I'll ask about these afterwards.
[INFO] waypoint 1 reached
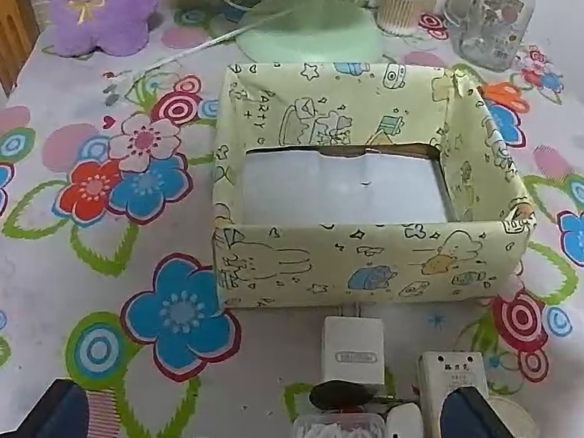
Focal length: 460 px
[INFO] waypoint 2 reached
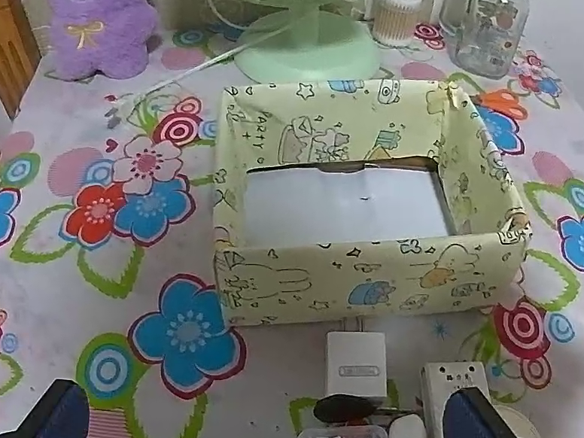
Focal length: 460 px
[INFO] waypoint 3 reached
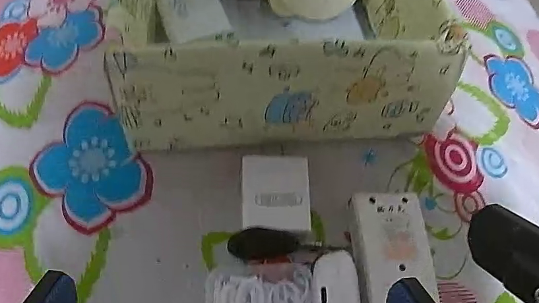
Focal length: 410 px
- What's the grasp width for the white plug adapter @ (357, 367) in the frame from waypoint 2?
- 4.1 centimetres, roughly.
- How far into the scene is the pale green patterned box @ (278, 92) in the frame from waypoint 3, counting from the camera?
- Somewhere near 20.7 centimetres.
